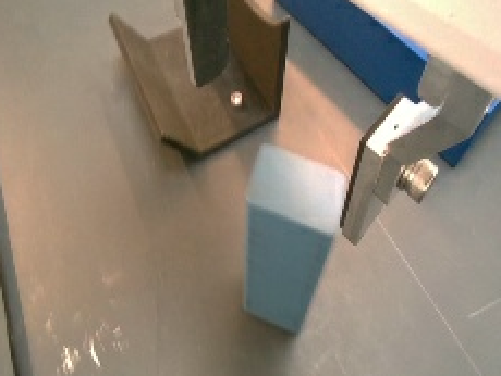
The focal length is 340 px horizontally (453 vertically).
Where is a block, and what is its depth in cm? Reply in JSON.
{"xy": [292, 203], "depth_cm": 14.5}
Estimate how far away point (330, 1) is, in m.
0.319
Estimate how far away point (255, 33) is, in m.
0.276
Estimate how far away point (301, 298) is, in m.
0.187
